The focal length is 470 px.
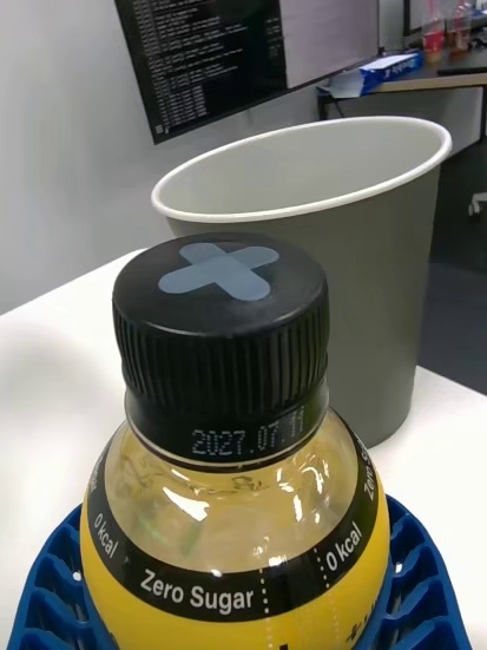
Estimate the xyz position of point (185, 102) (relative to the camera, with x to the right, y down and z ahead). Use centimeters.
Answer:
(-17.1, -65.9, 138.8)

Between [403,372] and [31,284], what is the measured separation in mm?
1507

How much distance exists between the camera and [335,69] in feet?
5.680

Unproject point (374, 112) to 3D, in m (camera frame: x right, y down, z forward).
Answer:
(0.651, -1.055, 2.335)

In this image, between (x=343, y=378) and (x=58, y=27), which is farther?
(x=58, y=27)

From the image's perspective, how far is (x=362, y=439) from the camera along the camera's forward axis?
383mm

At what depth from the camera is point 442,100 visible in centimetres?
268.9

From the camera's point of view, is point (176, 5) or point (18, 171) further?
point (18, 171)

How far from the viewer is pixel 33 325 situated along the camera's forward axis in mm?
727

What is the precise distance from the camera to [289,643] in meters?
0.078

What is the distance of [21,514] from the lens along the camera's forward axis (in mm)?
409

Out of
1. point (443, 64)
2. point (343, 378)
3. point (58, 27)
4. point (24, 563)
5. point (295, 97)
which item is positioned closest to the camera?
point (343, 378)

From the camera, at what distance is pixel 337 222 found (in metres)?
0.255

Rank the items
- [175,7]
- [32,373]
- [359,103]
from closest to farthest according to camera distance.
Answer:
[32,373]
[175,7]
[359,103]

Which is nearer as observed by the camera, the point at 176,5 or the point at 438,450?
the point at 438,450

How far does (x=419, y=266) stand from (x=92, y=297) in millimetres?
581

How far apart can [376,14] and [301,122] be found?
0.485 m

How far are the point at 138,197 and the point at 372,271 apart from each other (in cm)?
159.5

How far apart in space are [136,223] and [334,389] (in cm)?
156.8

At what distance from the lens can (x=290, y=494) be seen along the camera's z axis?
3.33 inches

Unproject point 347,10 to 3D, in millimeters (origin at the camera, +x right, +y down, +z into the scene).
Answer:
(370, -1124, 1681)

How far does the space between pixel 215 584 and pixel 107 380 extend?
19.99 inches

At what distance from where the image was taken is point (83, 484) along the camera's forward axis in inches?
16.80
